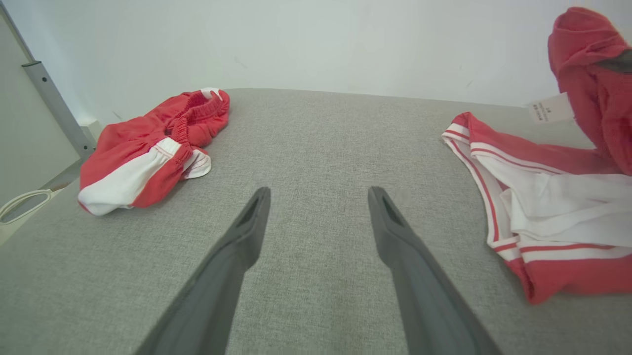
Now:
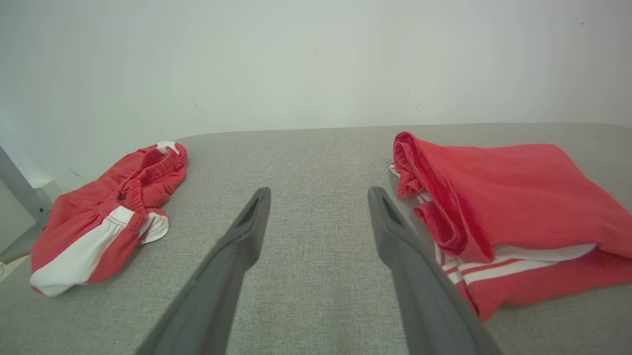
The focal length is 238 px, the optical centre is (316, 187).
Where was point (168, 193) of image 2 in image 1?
[211, 136]
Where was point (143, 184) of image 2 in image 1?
[188, 122]
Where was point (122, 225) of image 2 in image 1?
[169, 156]
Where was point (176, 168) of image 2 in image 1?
[219, 114]
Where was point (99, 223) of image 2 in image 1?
[147, 150]
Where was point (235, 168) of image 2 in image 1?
[277, 120]
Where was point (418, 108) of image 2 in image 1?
[472, 86]
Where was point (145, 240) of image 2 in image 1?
[188, 176]
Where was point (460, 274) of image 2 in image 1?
[518, 252]
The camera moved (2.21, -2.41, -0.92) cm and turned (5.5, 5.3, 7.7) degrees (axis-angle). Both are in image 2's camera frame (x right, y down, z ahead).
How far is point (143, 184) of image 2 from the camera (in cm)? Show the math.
In image 1: (188, 122)
Lens distortion: small
Corrected for the turn = (188, 122) rotated by (-5.5, -5.3, -7.7) degrees = (154, 163)
Parallax in y = 163 − 184 = -21 px
Pixels from centre = 163 − 187 = -24 px
Depth = (focal length × move down − pixels from centre × move ahead) ÷ parallax = (238 × (-2.41) − (-24) × (-0.92)) ÷ (-21) = (-573.58 − 22.08) ÷ (-21) = -595.66 ÷ (-21) = 28.4 cm
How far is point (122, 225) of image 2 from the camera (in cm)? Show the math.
In image 1: (169, 156)
Lens distortion: too large to triangulate
Depth ≈ 21.5 cm
